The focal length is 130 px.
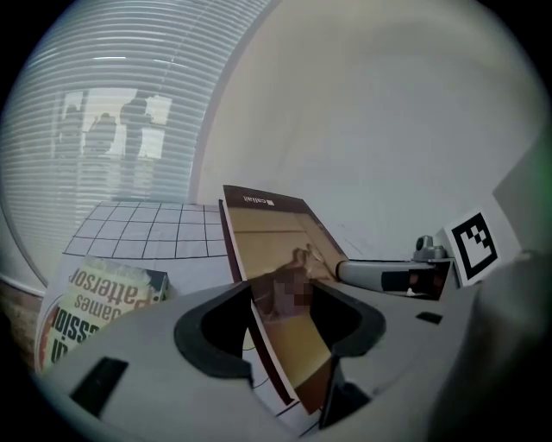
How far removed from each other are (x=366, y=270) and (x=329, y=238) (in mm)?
56

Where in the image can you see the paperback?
(94, 297)

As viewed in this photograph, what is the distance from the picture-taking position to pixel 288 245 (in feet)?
0.40

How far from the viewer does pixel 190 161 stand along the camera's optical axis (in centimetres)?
33.5

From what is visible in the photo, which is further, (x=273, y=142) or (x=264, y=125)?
(x=273, y=142)

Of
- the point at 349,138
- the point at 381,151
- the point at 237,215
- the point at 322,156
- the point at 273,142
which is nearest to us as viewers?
the point at 237,215

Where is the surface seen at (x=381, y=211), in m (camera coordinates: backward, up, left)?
(-0.222, 0.015, -0.213)

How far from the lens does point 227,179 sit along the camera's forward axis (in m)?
0.40

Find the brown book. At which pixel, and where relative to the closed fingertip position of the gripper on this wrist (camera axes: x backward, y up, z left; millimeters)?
[277, 238], offset (-12, 35, 7)

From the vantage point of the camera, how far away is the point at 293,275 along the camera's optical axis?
0.347 ft

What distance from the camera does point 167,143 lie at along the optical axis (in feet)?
0.90

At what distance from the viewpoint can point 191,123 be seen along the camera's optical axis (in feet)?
0.91

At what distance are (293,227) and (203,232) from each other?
26.3cm

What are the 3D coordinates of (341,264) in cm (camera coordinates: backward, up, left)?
(-13.9, -5.3, -7.7)

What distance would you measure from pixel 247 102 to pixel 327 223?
0.41 m

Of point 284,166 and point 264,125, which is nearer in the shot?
point 264,125

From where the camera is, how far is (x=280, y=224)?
0.442 ft

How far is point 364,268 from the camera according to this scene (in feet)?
0.38

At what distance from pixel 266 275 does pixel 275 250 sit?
0.079 ft
